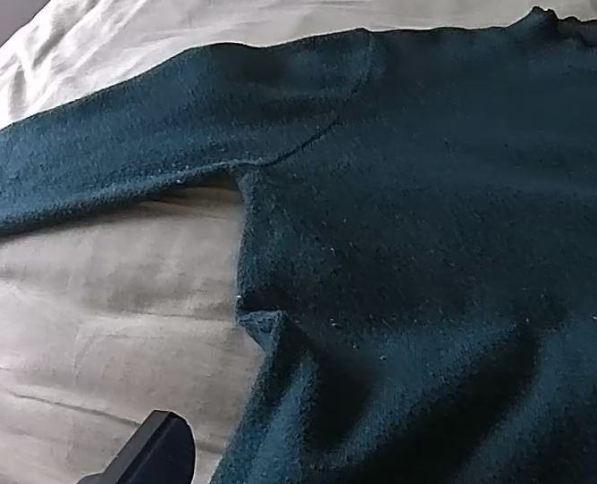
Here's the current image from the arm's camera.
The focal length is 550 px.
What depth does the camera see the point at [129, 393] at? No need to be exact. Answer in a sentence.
I'd estimate 0.26m.
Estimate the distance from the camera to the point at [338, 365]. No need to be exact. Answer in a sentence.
That's 0.24m.
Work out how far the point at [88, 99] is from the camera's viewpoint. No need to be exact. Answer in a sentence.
I'd estimate 0.42m.
